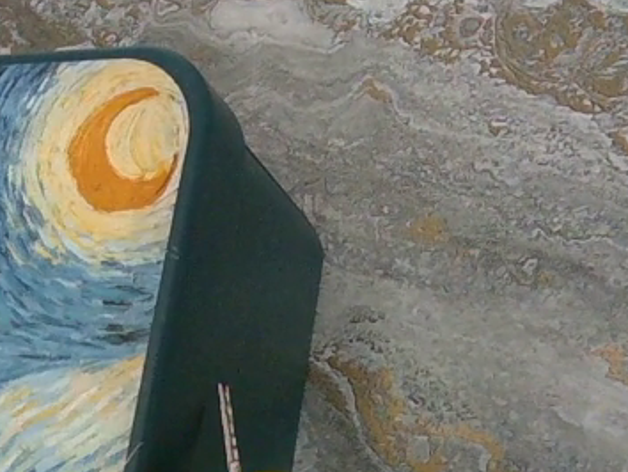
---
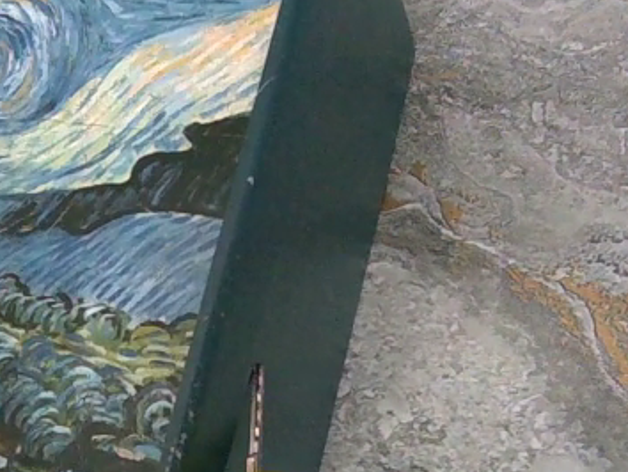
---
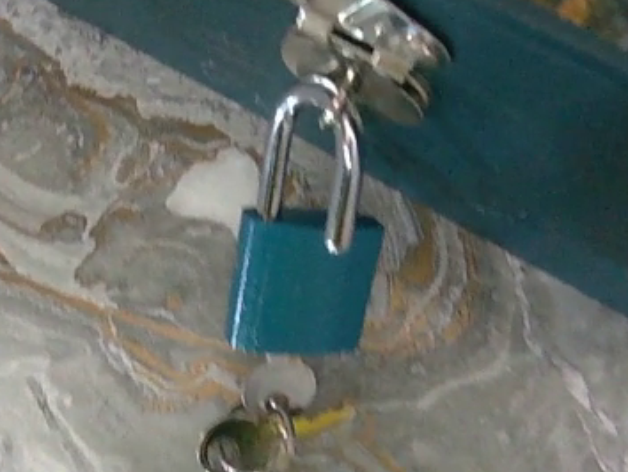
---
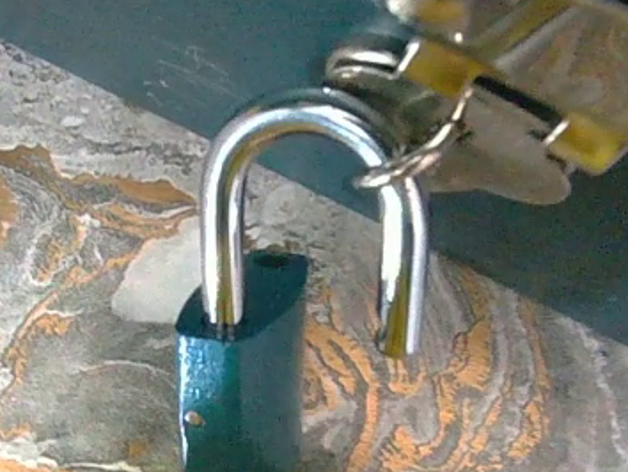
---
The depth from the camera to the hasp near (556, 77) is 2 in.
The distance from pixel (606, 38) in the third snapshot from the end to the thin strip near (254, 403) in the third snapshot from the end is 5 in.
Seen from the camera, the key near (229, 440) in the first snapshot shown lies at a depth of 4 in.
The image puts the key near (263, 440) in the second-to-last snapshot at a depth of 5 in.
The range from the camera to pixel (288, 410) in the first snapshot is 6 in.
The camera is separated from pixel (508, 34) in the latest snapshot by 2 in.
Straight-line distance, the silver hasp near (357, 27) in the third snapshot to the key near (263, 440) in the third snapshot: 3 in.
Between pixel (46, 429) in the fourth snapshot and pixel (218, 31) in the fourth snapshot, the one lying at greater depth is pixel (46, 429) in the fourth snapshot.
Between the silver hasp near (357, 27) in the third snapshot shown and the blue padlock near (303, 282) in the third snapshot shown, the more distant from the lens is the blue padlock.
